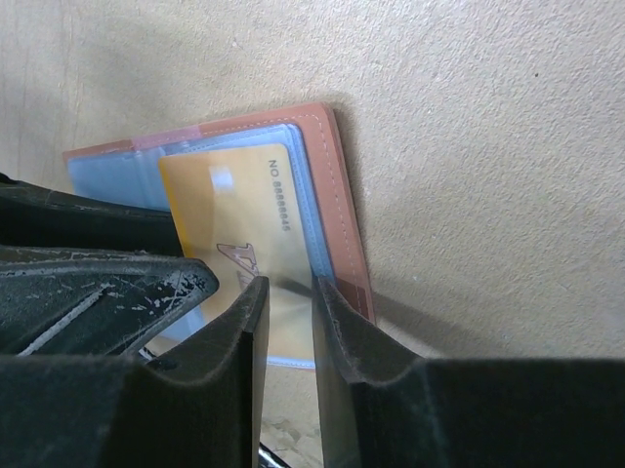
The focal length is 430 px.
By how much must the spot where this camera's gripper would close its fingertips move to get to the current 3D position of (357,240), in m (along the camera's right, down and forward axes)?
(0.022, -0.016, -0.010)

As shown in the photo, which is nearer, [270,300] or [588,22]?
[588,22]

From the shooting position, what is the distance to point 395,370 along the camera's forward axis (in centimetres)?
7.2

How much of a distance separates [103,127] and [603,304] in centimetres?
20.4

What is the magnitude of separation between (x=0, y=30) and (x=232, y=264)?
0.185 m

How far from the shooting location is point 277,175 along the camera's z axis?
138 mm

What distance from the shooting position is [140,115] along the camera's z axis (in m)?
0.179

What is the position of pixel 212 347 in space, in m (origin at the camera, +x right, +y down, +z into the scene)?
(-0.020, 0.022, 0.082)

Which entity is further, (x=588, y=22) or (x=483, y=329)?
(x=483, y=329)

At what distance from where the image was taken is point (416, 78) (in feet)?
0.375

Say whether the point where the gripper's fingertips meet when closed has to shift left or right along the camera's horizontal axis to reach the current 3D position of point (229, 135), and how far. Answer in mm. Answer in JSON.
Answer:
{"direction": "left", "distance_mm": 20}

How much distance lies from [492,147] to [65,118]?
0.201 metres

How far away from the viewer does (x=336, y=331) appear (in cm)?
9.3

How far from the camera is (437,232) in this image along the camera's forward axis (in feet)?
0.415

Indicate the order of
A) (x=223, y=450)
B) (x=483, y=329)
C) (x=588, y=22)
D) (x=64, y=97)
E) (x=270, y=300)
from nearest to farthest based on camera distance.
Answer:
(x=223, y=450) < (x=588, y=22) < (x=483, y=329) < (x=270, y=300) < (x=64, y=97)

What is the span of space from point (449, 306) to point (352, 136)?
61 mm

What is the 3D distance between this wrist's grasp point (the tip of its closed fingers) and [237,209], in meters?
0.032

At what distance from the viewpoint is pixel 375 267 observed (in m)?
0.142

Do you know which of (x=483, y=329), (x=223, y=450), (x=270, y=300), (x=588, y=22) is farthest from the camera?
(x=270, y=300)

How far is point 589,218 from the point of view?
105 mm

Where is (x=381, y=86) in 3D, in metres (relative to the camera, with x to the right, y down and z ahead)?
(0.019, -0.041, 0.120)

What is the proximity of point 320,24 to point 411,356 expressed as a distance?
9.6 centimetres

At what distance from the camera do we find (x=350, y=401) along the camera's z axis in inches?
2.42

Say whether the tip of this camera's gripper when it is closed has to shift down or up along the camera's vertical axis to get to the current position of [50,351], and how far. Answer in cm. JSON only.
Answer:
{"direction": "down", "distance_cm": 2.0}

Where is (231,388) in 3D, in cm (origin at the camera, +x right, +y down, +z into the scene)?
(-1.4, 2.6, 7.1)

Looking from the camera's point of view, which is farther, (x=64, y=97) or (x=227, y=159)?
(x=64, y=97)

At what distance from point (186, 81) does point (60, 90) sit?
0.090m
